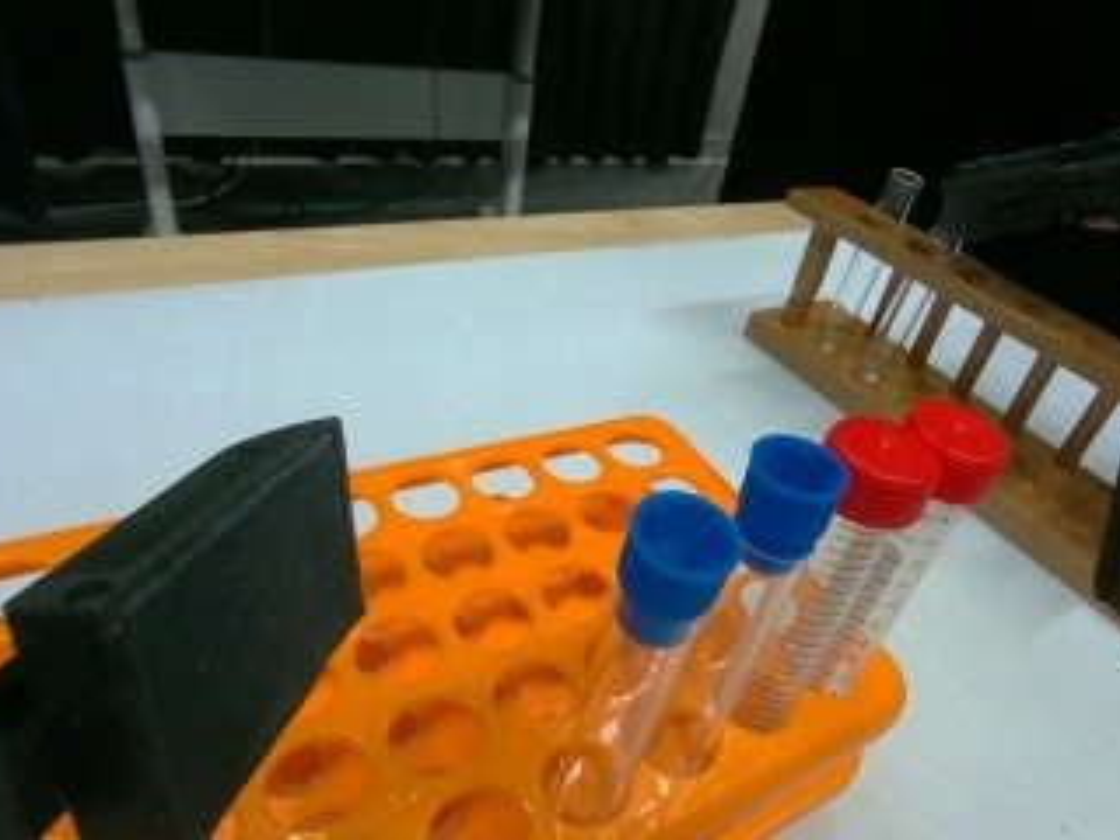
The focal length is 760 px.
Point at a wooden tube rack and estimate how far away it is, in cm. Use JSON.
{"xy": [1044, 505], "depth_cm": 32.6}
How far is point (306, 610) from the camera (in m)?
0.077
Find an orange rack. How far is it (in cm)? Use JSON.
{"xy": [414, 750], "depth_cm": 15.4}
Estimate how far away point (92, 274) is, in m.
0.374
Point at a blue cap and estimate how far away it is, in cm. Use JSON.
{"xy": [684, 544], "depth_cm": 10.8}
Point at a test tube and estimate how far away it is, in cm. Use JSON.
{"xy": [796, 481], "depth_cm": 12.3}
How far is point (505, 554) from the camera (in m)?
0.195
